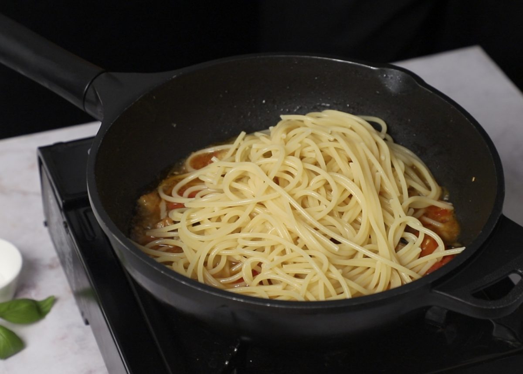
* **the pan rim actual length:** 9.8 inches
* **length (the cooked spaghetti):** 9.0 inches
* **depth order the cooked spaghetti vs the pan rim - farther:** the cooked spaghetti
